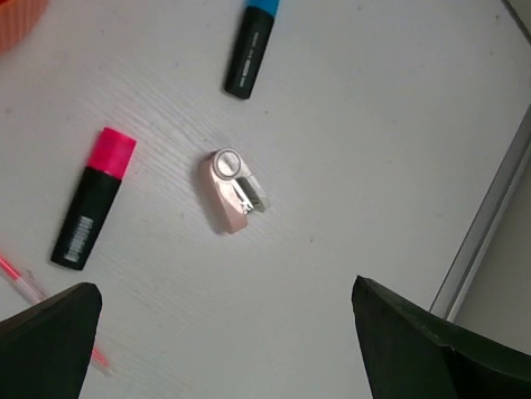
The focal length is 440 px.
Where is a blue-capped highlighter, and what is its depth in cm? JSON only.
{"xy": [257, 22], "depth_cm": 36.5}
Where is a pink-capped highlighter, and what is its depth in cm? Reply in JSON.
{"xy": [112, 150], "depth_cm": 31.8}
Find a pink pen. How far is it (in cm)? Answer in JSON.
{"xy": [20, 280], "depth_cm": 30.6}
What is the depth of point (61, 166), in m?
0.317
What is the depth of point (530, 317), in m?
0.476
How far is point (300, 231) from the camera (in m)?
0.410
